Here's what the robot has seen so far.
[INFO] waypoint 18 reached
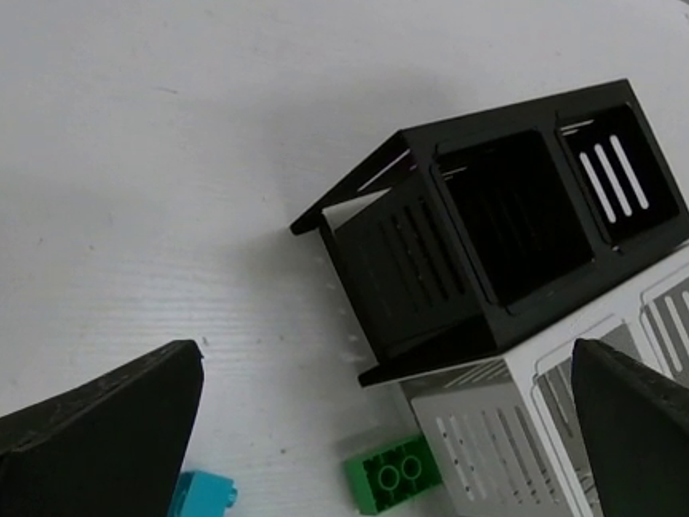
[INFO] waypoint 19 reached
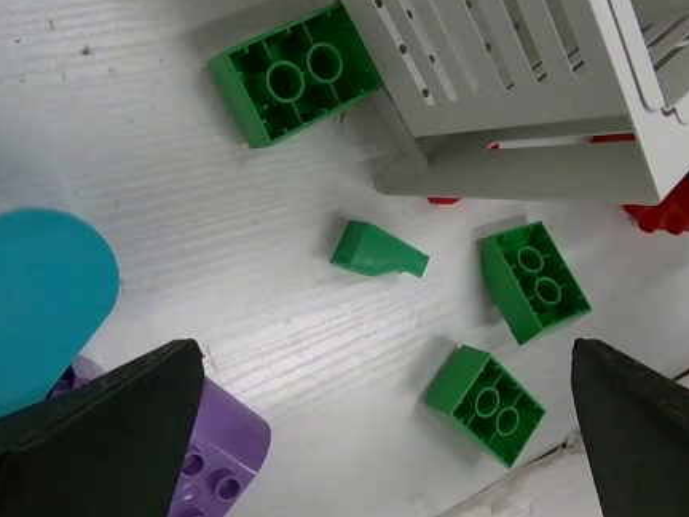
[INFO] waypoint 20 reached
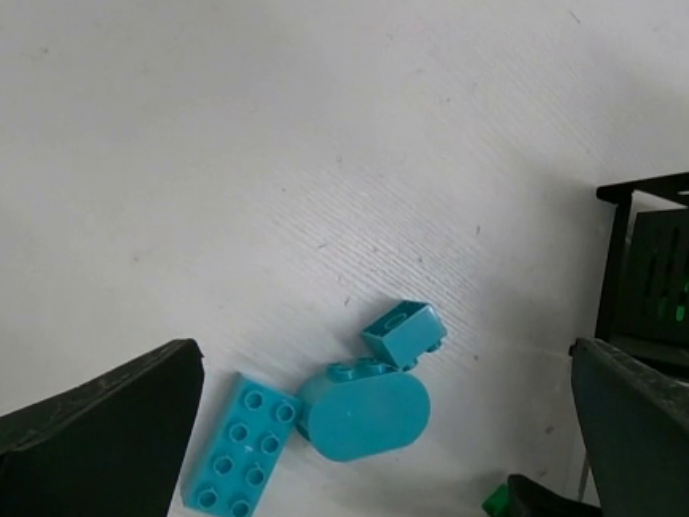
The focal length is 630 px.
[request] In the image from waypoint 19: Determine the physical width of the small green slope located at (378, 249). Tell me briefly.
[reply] About 1.8 cm, judging by the image.
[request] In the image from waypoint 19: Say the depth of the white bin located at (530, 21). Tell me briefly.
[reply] I'd estimate 15.2 cm.
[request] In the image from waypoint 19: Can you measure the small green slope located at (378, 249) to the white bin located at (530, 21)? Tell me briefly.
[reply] Somewhere around 10.7 cm.
